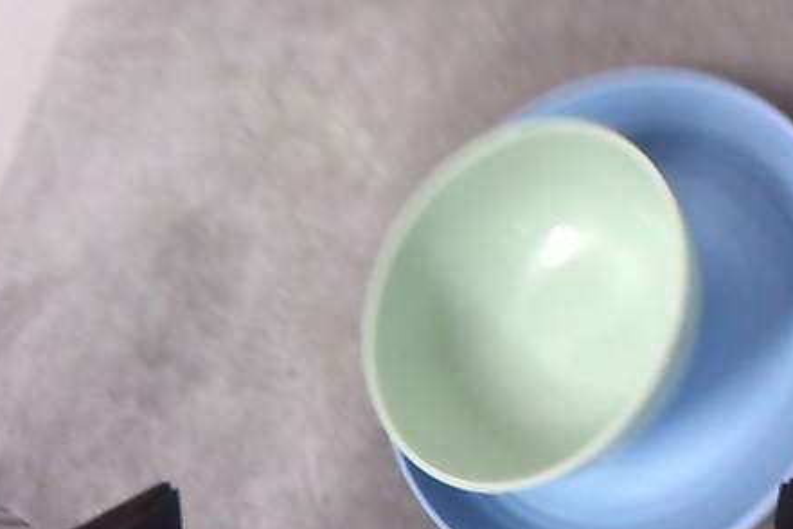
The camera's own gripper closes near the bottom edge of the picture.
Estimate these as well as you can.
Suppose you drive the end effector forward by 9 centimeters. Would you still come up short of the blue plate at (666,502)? yes
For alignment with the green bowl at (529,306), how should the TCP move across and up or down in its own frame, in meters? right by 0.021 meters, down by 0.050 meters
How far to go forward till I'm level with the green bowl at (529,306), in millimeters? about 218 millimeters
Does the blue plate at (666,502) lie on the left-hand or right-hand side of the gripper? right
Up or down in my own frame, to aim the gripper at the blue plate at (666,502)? down
